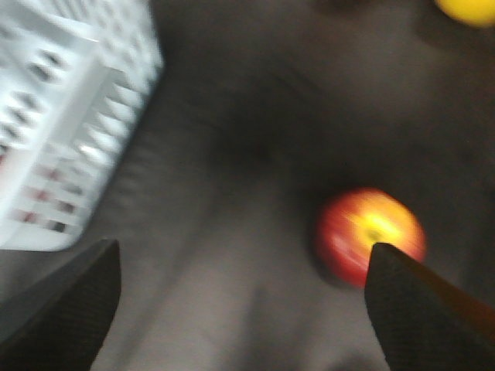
[INFO] fingertip plane to the red apple at x=365, y=216: 17 centimeters
[INFO] the red apple at x=365, y=216 lateral side: right
